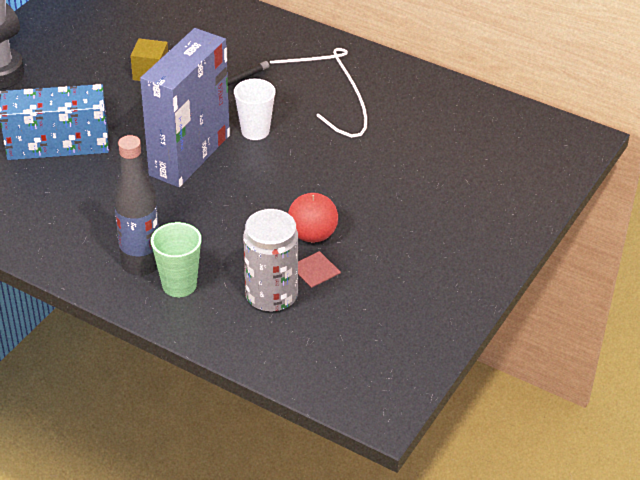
Can you tell if the jar seen at (271, 260) is more than 300 cm away from the camera? Return JSON.
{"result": false}

Can you tell how far the box seen at (54, 122) is from the camera in cm? Return JSON.
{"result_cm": 227}

Seen from the camera, which is farther off, the spot at pixel (280, 155) or the cup seen at (177, 257)? Return JSON.
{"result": "spot at pixel (280, 155)"}

From the jar seen at (271, 260), how far is the cup seen at (177, 257) in cm? Return JSON.
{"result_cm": 14}

Can you tell if the spot at pixel (353, 80) is more than 610 cm away from the camera? Return JSON.
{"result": false}

Can you tell me whether the spot at pixel (118, 46) or the spot at pixel (150, 109) is closer to the camera? Return JSON.
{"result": "spot at pixel (150, 109)"}

Depth reading at the spot at pixel (218, 38) in cm? Return JSON.
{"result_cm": 223}

depth of the spot at pixel (484, 370)
Report lengths in cm. Return JSON.
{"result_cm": 302}

